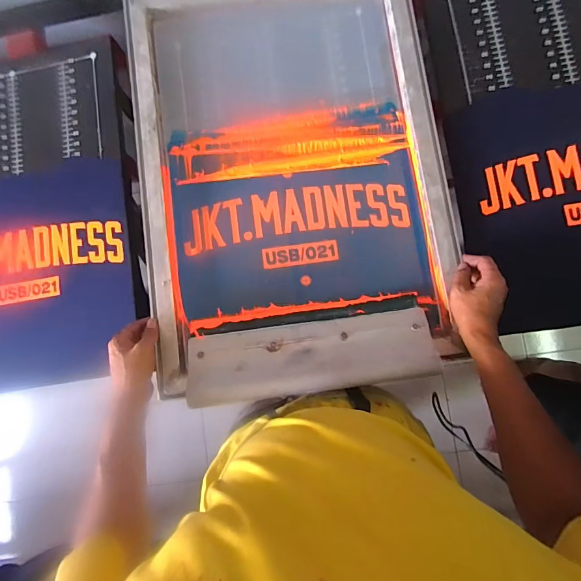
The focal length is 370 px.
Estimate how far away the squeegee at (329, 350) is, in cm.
53.5
